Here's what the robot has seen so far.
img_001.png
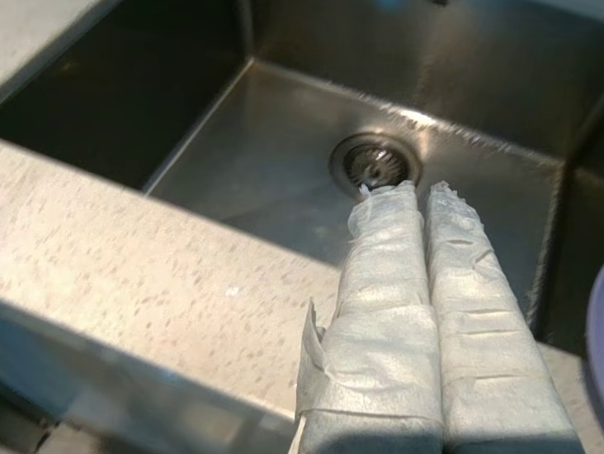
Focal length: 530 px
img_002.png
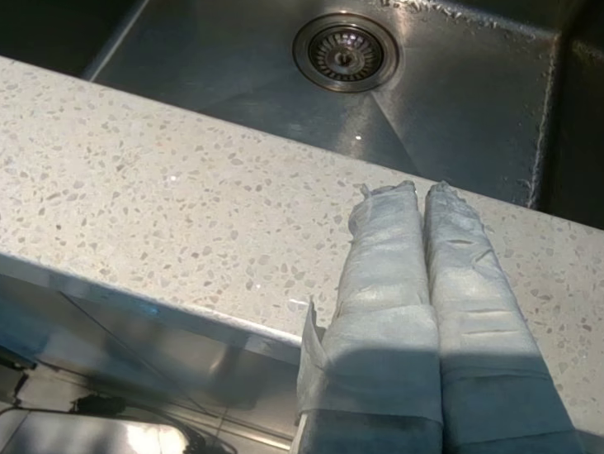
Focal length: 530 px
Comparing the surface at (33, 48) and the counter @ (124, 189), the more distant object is the surface at (33, 48).
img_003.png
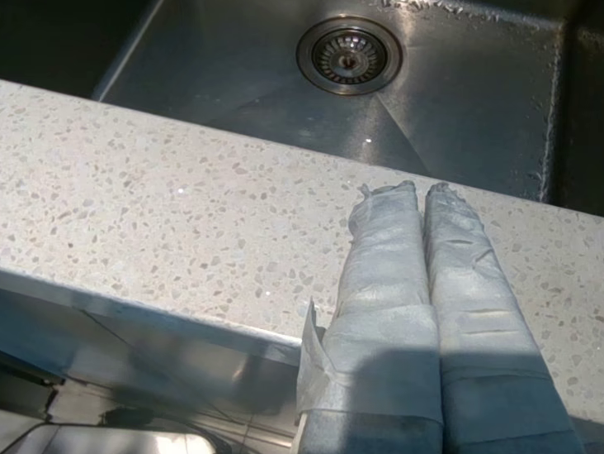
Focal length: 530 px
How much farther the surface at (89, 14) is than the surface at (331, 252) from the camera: 296 mm.
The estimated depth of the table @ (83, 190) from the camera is 257 mm.
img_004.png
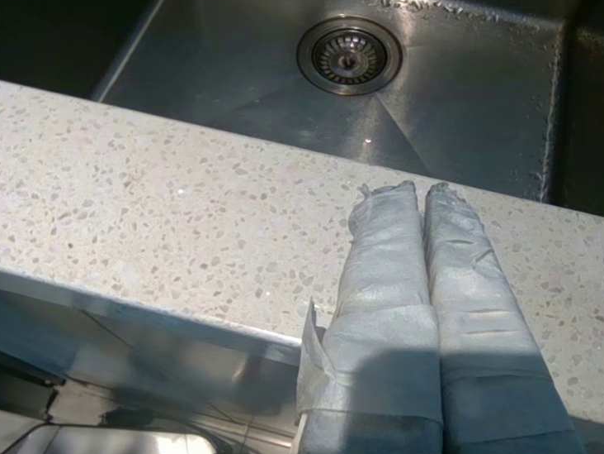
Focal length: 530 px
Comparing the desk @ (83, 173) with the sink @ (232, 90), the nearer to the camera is the desk.
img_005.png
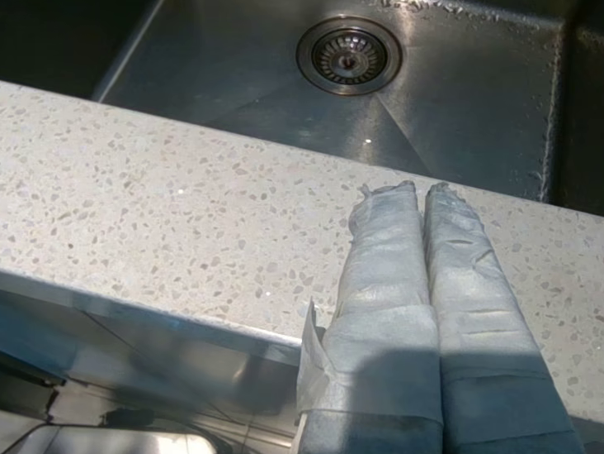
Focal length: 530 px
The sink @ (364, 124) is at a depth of 500 mm.
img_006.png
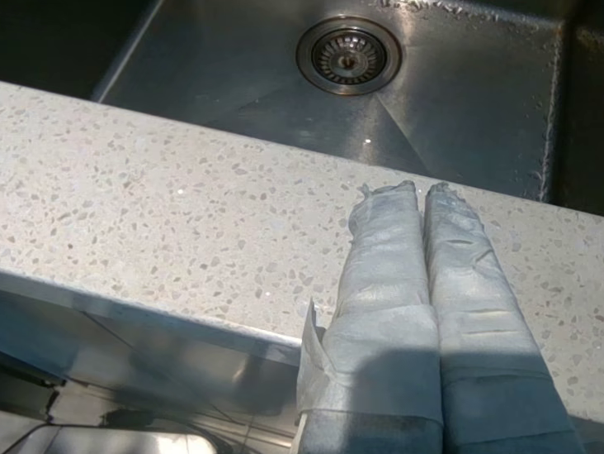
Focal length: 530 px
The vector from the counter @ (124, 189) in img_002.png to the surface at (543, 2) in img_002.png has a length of 488 mm.
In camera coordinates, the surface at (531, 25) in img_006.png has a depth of 537 mm.
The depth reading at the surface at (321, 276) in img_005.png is 226 mm.
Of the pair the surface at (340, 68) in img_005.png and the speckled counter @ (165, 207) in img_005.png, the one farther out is the surface at (340, 68) in img_005.png.
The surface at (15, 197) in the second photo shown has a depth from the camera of 248 mm.
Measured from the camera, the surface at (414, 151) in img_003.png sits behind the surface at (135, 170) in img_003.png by 219 mm.
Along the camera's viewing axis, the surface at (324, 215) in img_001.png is 597 mm out.
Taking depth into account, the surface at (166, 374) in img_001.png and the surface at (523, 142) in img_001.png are 537 mm apart.
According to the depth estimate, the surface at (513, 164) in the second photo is 463 mm from the camera.
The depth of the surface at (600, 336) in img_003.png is 202 mm.
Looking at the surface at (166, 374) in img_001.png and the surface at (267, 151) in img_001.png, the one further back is the surface at (267, 151) in img_001.png.
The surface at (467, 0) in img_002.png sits 567 mm from the camera.
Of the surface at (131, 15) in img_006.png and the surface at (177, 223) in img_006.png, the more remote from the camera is the surface at (131, 15) in img_006.png.
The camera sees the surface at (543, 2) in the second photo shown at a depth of 530 mm.
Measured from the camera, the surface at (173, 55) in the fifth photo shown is 572 mm away.
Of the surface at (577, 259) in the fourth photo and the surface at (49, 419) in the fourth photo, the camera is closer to the surface at (577, 259) in the fourth photo.
